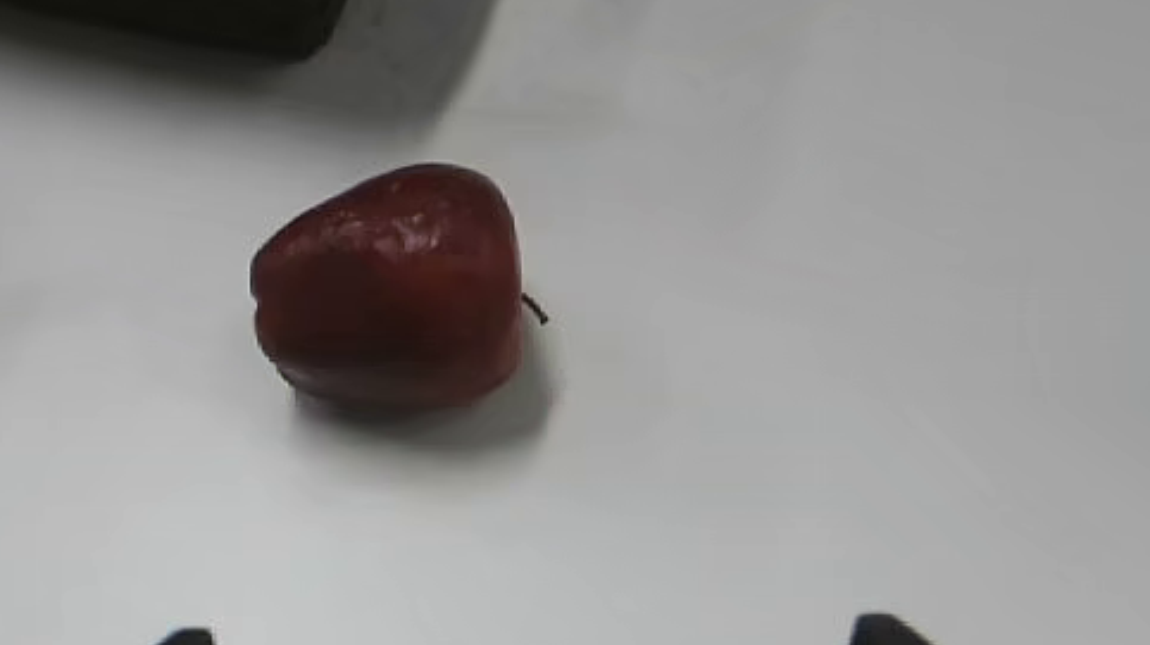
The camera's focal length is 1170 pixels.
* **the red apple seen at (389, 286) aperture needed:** 7.9 cm
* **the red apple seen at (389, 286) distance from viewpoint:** 32.1 cm
